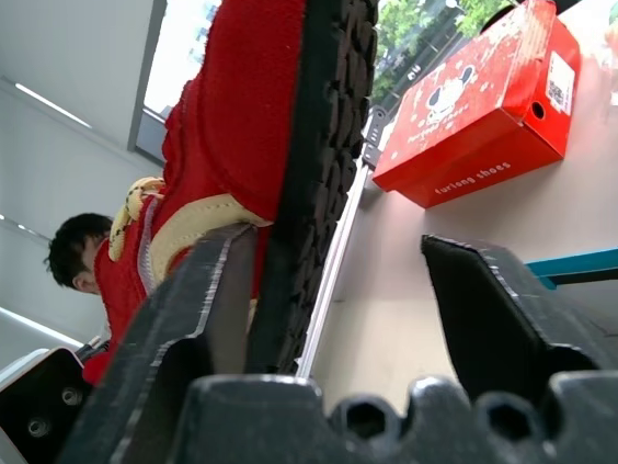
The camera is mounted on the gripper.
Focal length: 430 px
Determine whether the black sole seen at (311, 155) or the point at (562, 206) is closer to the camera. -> the black sole seen at (311, 155)
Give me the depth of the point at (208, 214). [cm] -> 11.5 centimeters
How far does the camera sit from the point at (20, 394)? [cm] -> 17.0 centimeters
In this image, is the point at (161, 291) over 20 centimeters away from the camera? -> no
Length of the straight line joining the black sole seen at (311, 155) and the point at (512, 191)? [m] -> 0.398 meters
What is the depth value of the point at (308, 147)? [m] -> 0.104 meters
